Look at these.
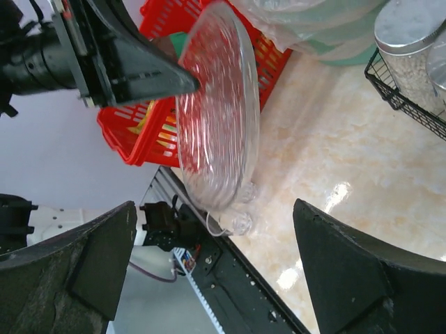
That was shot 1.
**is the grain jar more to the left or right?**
right

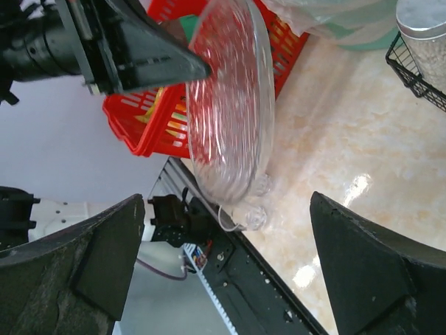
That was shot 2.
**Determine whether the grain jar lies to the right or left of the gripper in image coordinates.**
right

